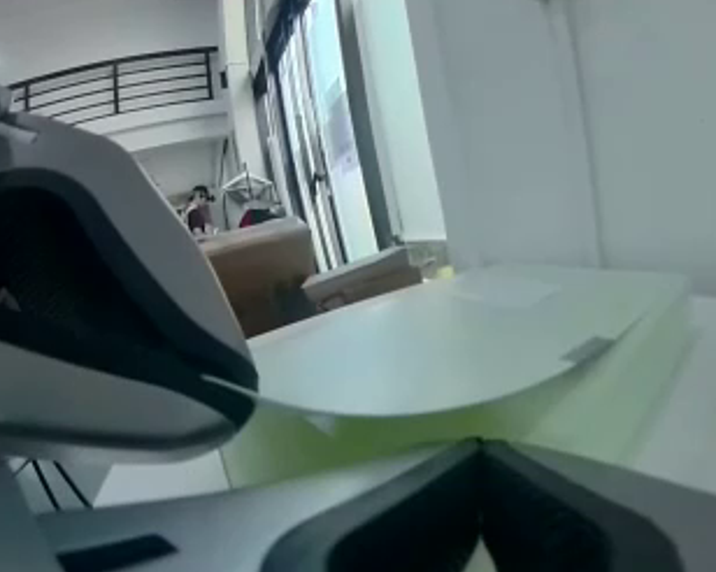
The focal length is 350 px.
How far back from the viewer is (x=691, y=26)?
21.5cm

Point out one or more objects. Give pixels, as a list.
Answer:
- cover [435, 347]

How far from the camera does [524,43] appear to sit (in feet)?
1.479

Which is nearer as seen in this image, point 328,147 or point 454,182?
point 454,182

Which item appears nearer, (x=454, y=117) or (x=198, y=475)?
(x=198, y=475)

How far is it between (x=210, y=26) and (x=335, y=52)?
4333mm

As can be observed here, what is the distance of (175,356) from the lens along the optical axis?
8.5cm

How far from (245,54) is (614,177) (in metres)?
4.685

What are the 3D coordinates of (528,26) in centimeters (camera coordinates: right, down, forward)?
(24.2, -42.4, 43.2)

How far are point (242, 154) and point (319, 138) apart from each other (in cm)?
199.9

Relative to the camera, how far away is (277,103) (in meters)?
3.099

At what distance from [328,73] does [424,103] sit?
162.1 cm

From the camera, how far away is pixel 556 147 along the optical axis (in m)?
0.457

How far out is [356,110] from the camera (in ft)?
5.450

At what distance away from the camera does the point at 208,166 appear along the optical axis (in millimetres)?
5266

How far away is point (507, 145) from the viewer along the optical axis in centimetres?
55.0

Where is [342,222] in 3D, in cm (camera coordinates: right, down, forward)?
(-10.9, -42.0, 237.9)

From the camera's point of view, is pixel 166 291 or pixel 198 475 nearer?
pixel 166 291
